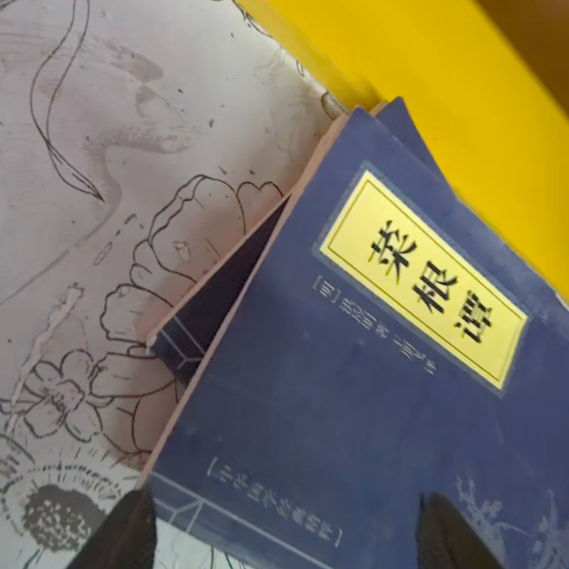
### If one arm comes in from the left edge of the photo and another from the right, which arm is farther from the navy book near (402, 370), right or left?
left

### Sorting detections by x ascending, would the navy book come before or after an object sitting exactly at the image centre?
after

